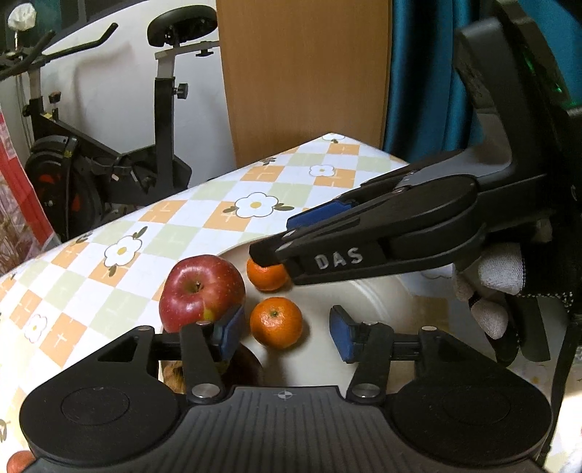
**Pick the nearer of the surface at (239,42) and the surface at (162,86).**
The surface at (239,42)

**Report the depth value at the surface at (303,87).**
43.9 cm

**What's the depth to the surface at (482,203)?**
7.3 cm

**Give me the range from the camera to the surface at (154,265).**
27.0 cm

